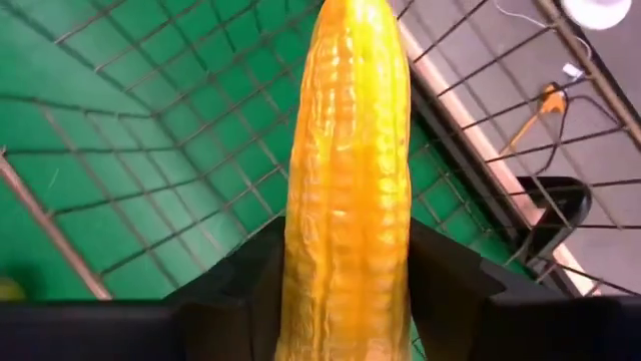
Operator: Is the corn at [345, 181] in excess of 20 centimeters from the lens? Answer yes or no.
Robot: no
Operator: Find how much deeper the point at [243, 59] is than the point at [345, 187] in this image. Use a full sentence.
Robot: The distance from the camera to the point at [243, 59] exceeds that to the point at [345, 187] by 17.2 centimeters.
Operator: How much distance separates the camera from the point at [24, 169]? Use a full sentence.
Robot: The point at [24, 169] has a depth from the camera of 23.1 centimeters.
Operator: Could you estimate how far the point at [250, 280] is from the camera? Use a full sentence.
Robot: The point at [250, 280] appears at a camera distance of 6.5 centimeters.
